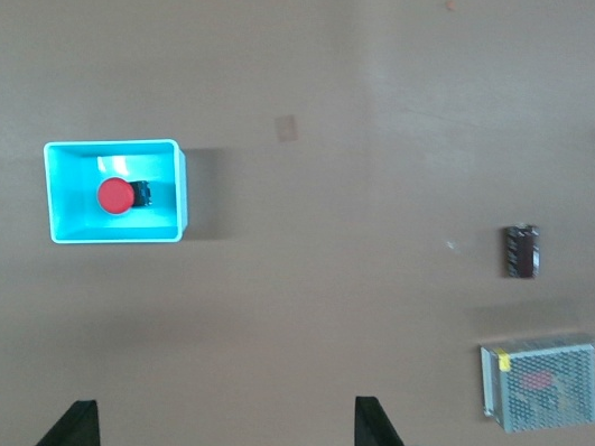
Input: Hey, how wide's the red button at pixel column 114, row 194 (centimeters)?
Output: 3.8 centimeters
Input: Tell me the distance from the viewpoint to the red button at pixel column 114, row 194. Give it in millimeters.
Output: 455 millimeters
